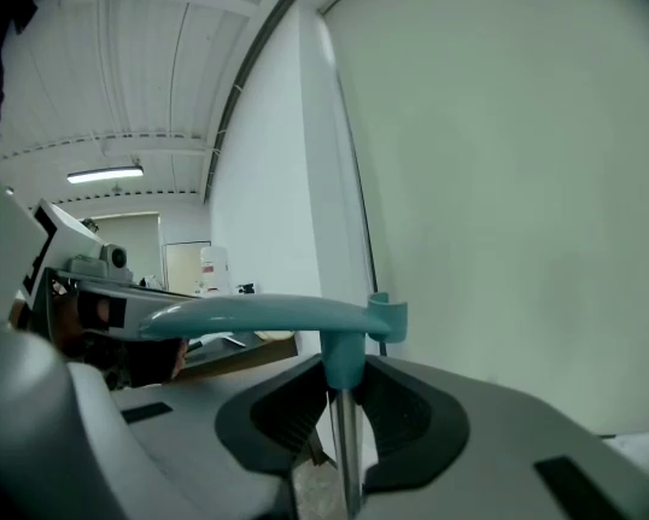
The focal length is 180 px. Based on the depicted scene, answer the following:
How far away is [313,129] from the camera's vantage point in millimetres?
525

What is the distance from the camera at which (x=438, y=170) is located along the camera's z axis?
384 mm

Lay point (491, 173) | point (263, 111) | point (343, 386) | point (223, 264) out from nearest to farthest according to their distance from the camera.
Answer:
point (343, 386) < point (491, 173) < point (263, 111) < point (223, 264)

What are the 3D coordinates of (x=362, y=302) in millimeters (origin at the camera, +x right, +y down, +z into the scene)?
(127, 144, 594)

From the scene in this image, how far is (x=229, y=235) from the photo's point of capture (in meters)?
1.669

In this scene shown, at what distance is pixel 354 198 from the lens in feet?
2.000

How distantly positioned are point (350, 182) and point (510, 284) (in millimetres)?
562

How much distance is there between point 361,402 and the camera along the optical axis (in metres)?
0.087

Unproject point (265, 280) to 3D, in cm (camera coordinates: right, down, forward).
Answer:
(-28.4, 9.9, 86.3)

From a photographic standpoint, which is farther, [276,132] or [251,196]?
[251,196]

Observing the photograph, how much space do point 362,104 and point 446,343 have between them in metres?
0.851

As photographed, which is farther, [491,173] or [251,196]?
[251,196]

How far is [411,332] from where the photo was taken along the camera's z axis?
1.666 feet

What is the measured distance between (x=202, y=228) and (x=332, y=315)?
481.0cm

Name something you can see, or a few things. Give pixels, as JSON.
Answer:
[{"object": "teal handle", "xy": [273, 311]}, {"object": "thin metal stem", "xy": [344, 445]}]

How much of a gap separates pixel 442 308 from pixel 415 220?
256 mm

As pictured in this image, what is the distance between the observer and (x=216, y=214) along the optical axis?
8.416 feet

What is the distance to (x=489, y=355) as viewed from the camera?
0.319m
